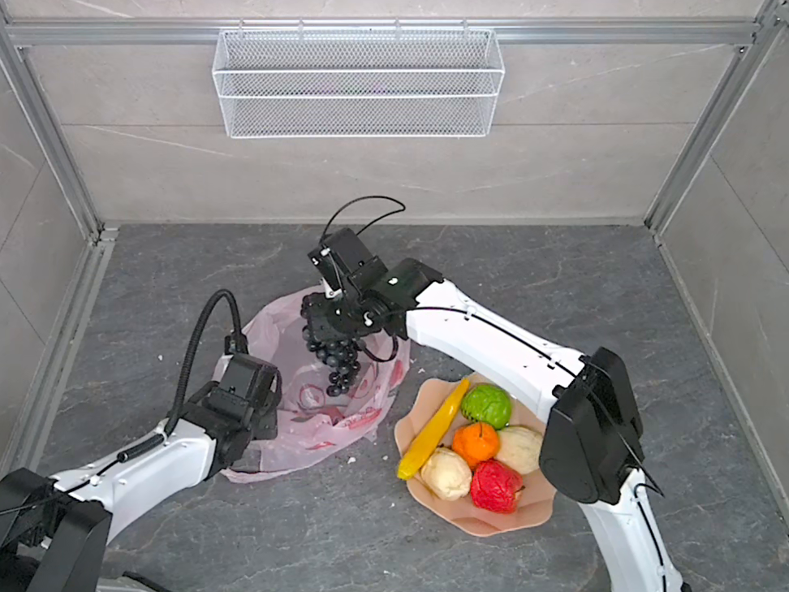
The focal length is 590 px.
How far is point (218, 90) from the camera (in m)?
0.889
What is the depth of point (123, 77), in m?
1.017
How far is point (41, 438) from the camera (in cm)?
95.3
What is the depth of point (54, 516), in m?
0.471
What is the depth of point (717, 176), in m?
1.089
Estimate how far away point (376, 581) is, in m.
0.804
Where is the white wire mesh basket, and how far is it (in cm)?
(301, 67), 93.8 cm
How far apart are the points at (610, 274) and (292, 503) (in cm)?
74.0
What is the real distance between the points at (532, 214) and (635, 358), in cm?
38.0
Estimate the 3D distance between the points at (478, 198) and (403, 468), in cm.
62.5
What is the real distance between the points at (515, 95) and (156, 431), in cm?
82.2
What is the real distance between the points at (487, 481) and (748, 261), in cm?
60.7
